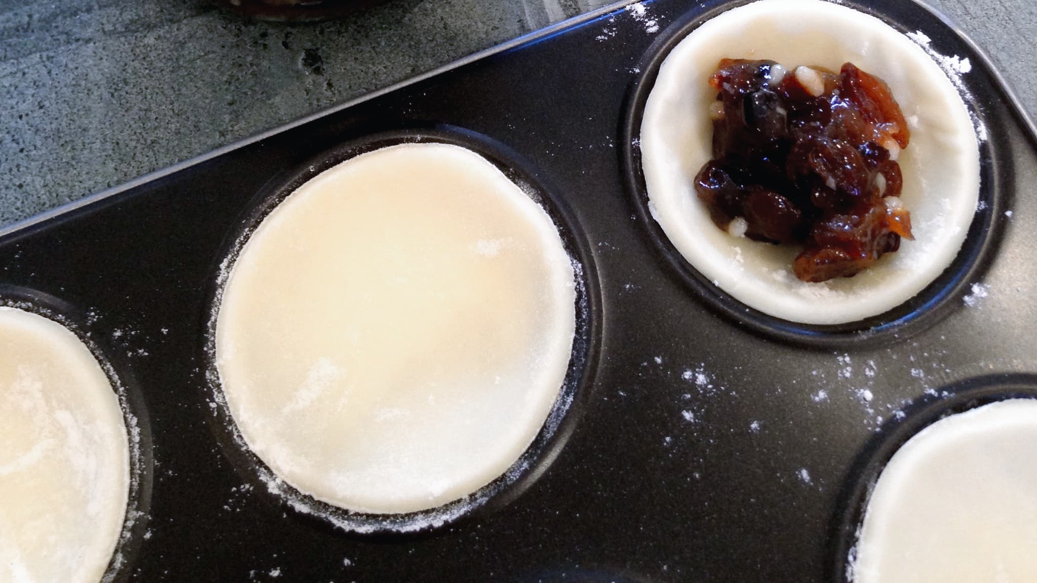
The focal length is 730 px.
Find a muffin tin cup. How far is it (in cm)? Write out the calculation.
Position in the image: (556, 414)
Edge pixels: (326, 523), (519, 156)
Size in pixels = √((519 − 326)² + (523 − 156)²) = 415 px
Physical size ≈ 7.2 cm
Depth = focal length × physical size ÷ size in pixels = 730 × 7.2 ÷ 415 = 12.7 cm
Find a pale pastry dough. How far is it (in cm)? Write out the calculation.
Position in the image: (396, 330)
Edge pixels: (284, 480), (508, 180)
Size in pixels = √((508 − 284)² + (480 − 180)²) = 374 px
Physical size ≈ 6.5 cm
Depth = focal length × physical size ÷ size in pixels = 730 × 6.5 ÷ 374 = 12.7 cm
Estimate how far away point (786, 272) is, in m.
0.133
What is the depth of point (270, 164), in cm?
13.5
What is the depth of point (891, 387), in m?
0.127
